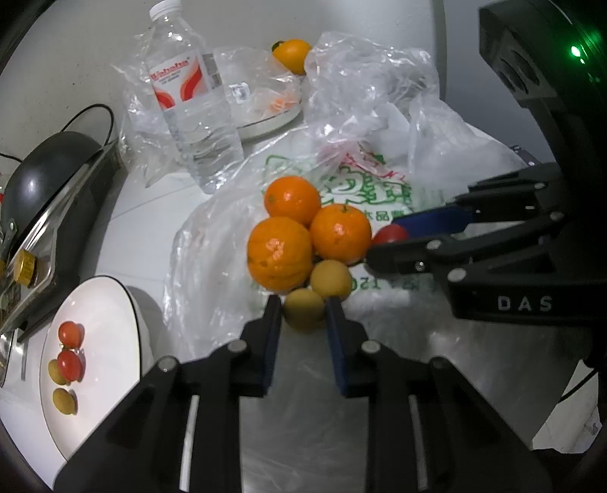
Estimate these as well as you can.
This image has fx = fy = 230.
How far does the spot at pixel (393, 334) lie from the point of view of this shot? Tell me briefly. From the lens, the spot at pixel (393, 334) is about 120 millimetres away.
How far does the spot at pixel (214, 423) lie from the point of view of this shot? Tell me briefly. From the lens, the spot at pixel (214, 423) is about 42 millimetres away.
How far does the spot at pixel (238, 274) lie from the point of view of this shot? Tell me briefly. From the lens, the spot at pixel (238, 274) is about 157 millimetres away.
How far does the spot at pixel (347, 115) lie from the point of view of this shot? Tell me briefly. From the lens, the spot at pixel (347, 115) is about 174 millimetres away.
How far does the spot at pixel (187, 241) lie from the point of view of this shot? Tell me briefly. From the lens, the spot at pixel (187, 241) is about 119 millimetres away.
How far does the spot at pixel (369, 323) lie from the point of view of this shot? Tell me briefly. From the lens, the spot at pixel (369, 323) is about 128 millimetres away.
